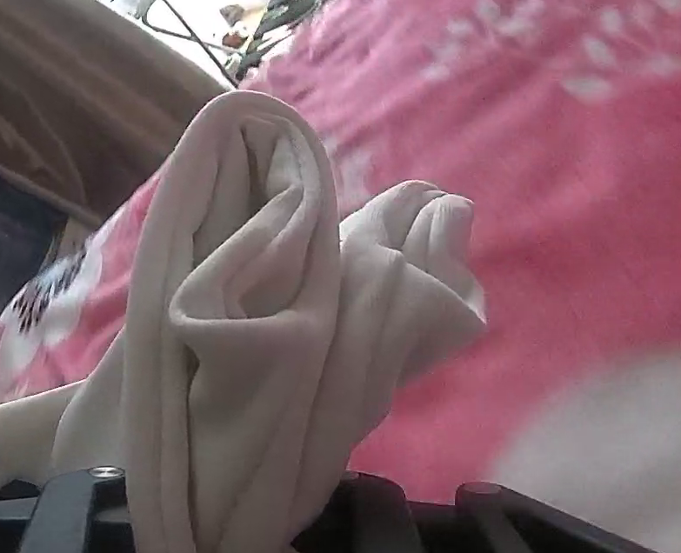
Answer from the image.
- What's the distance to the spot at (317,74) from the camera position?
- 0.393 m
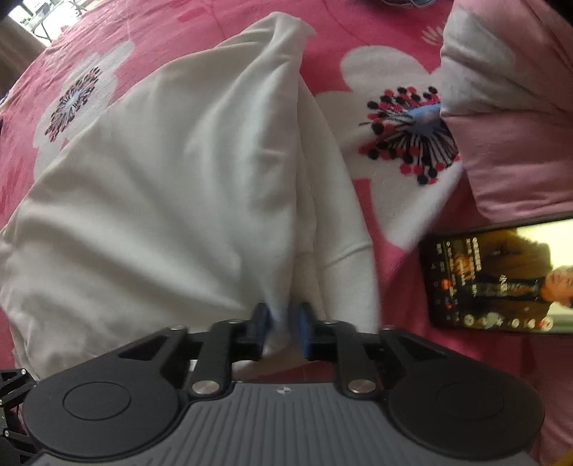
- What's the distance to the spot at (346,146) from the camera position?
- 0.196 m
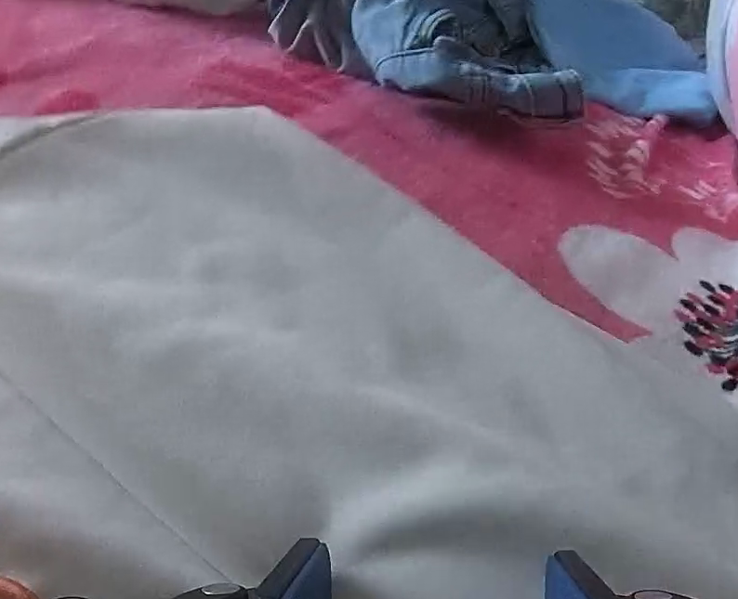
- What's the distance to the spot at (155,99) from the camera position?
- 0.367 m
